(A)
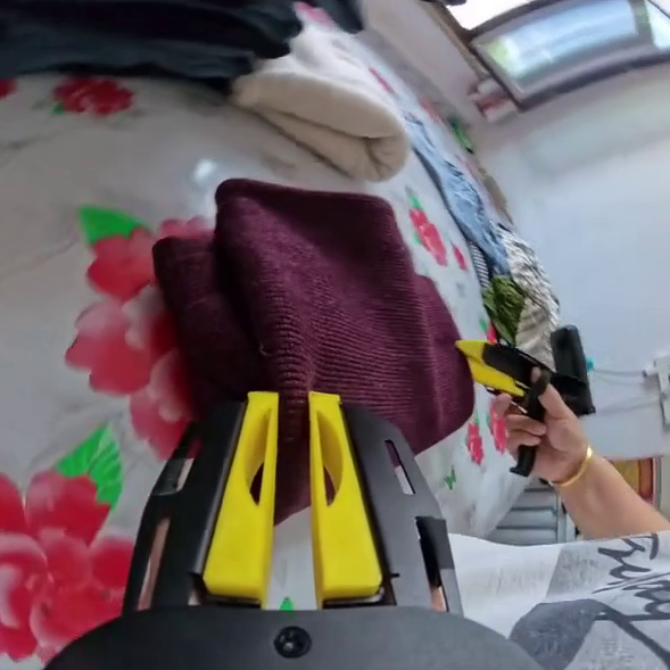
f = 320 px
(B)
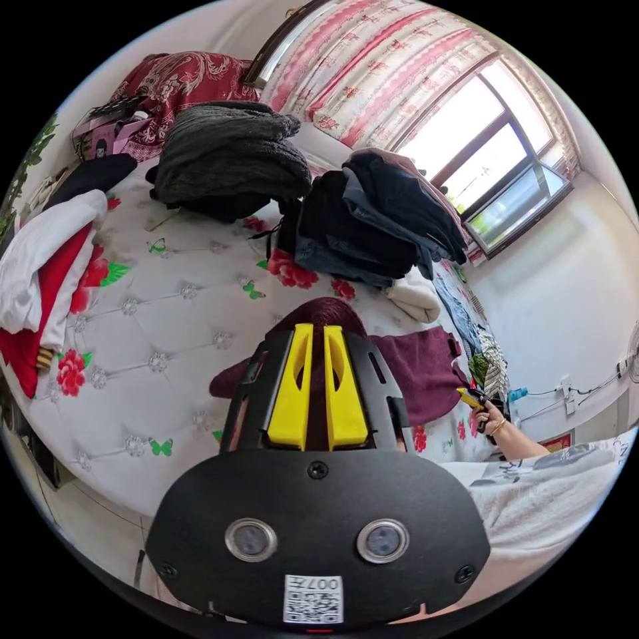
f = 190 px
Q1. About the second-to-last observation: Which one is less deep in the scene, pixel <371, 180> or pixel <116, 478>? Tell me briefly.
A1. Checking pixel <371, 180> against pixel <116, 478>, the one with less depth is pixel <116, 478>.

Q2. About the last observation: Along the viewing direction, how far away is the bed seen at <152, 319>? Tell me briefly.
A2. The bed seen at <152, 319> is at a depth of 0.264 meters.

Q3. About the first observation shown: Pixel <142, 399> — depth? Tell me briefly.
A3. The distance from the camera to pixel <142, 399> is 0.218 meters.

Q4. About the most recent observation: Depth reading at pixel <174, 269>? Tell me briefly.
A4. The depth of pixel <174, 269> is 0.329 meters.

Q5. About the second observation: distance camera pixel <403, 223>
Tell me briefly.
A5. Pixel <403, 223> appears at a camera distance of 0.362 meters.

